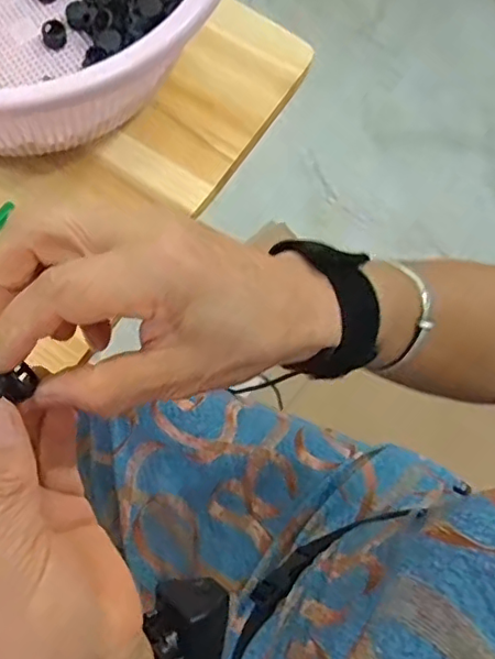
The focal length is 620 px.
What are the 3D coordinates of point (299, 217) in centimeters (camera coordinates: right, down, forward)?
(10.4, -23.7, 141.2)

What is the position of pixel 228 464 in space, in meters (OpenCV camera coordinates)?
(-0.022, 0.135, 0.601)

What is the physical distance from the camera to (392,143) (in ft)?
4.50

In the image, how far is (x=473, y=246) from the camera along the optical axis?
4.703ft

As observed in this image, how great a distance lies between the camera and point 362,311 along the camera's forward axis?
0.916 feet

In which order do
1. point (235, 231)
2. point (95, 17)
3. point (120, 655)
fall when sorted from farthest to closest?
point (235, 231), point (95, 17), point (120, 655)

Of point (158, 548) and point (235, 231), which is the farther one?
point (235, 231)

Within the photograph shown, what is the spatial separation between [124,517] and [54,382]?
42.5 cm

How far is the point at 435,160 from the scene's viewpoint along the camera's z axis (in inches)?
54.25

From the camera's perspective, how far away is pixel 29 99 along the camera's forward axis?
1.052ft

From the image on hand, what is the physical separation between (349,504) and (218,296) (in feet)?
1.12

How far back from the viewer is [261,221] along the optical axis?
1.40 metres

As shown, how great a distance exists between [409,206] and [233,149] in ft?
3.40

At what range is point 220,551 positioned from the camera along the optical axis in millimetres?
559

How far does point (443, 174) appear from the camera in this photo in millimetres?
1389

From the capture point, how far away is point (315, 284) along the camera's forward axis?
26.9 cm

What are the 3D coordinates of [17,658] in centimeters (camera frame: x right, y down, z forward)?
(-8.3, 11.8, 20.3)

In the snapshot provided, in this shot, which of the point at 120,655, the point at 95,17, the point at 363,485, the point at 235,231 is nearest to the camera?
the point at 120,655

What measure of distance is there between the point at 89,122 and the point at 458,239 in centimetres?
118.5

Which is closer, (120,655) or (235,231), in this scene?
(120,655)

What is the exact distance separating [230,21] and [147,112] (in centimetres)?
9.7

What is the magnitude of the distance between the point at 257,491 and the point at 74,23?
0.41 m
